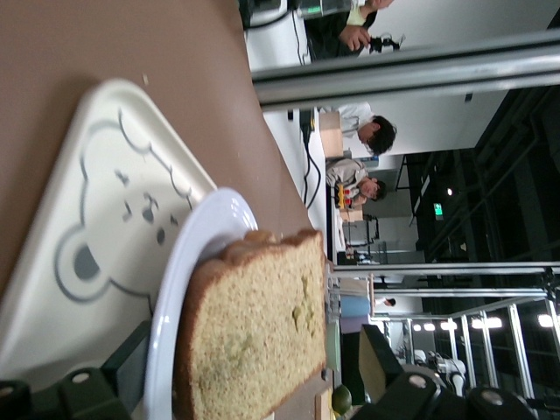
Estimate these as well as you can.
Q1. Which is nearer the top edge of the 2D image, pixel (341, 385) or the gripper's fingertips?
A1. the gripper's fingertips

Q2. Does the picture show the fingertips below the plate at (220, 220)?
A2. yes

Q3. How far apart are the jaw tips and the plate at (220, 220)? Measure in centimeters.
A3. 8.1 cm

